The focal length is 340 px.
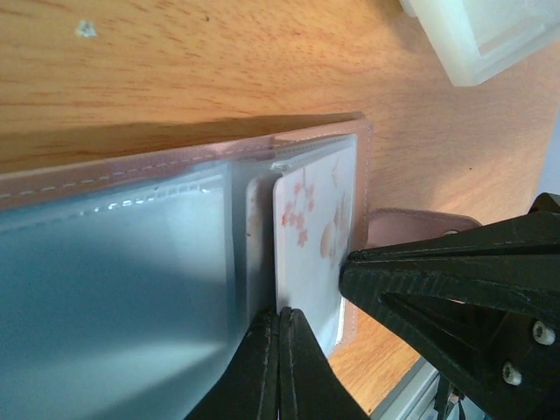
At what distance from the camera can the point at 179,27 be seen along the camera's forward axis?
0.241 feet

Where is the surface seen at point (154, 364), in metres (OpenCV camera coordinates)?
(-0.029, 0.037, 0.080)

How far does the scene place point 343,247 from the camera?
0.130 meters

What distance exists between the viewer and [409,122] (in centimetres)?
16.3

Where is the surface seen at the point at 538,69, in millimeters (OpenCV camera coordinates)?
(265, -140, 344)

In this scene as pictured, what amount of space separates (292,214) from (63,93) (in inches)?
2.27

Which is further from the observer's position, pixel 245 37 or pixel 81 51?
pixel 245 37

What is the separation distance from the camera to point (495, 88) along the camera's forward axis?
25.1 cm

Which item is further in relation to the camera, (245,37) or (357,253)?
(357,253)

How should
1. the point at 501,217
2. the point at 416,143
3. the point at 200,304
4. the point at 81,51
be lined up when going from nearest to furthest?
the point at 81,51
the point at 200,304
the point at 416,143
the point at 501,217

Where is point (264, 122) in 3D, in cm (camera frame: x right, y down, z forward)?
(-0.4, -2.4, 9.7)

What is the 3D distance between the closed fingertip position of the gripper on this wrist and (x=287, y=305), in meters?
0.007

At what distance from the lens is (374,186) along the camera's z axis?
15.2 cm

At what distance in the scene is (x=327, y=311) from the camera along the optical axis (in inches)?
5.03

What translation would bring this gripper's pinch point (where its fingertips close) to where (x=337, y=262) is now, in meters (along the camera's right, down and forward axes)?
(0.022, -0.013, 0.032)

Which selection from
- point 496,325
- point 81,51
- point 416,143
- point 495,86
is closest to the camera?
point 81,51

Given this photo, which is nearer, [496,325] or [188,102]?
[188,102]

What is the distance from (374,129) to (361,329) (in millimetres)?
103

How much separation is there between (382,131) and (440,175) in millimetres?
85

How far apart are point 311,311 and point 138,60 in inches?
3.46

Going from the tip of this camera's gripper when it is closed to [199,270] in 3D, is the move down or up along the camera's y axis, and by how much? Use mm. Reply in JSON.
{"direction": "up", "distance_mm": 18}

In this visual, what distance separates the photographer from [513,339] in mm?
114

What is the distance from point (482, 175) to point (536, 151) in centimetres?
25.1

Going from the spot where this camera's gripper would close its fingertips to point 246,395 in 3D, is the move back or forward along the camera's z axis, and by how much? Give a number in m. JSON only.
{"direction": "back", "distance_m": 0.040}

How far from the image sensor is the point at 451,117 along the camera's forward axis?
20.1cm

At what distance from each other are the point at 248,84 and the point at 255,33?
1.3 centimetres

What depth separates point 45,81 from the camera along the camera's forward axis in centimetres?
5.9
